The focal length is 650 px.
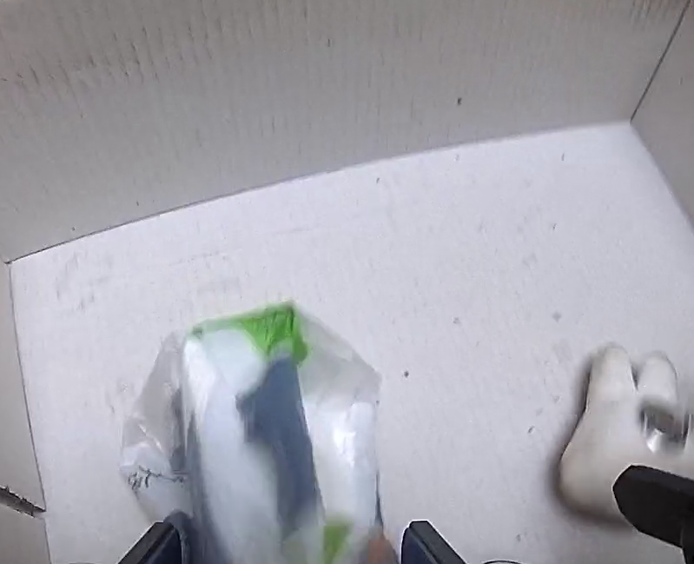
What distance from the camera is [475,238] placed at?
239 mm

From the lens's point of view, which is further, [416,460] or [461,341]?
[461,341]

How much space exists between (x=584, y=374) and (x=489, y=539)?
6.8 centimetres

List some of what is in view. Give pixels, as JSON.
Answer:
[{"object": "clear plastic snack packet", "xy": [273, 446]}]

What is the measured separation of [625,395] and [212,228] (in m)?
0.15

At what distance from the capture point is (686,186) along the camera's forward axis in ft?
0.82

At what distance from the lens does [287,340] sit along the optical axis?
5.68 inches

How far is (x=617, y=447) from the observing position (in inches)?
6.92

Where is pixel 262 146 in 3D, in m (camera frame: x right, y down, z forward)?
(-0.029, -0.048, 0.225)

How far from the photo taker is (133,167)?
21.1 centimetres

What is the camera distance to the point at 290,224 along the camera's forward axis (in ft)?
0.78

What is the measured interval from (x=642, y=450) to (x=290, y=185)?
0.15 metres

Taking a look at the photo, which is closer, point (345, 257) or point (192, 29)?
point (192, 29)

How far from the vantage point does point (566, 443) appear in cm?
19.1

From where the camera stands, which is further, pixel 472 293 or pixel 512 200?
pixel 512 200

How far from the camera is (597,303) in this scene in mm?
229

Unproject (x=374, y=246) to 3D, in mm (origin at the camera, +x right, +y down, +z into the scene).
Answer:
(10, -13, 234)

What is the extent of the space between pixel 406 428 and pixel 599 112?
16.6 centimetres
